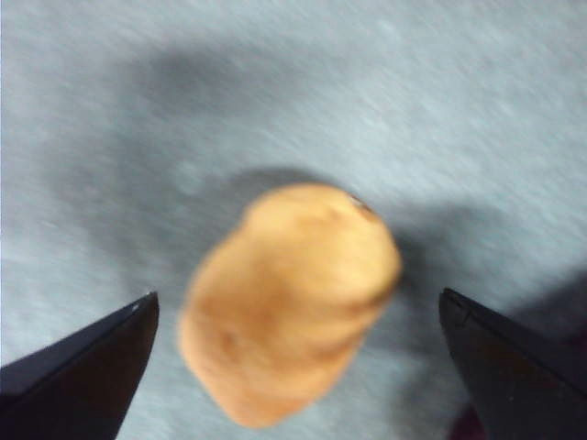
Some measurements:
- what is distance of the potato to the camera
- Somewhere near 0.131 metres.
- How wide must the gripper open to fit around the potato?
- Probably around 0.061 metres.
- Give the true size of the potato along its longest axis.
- It measures roughly 0.089 metres.
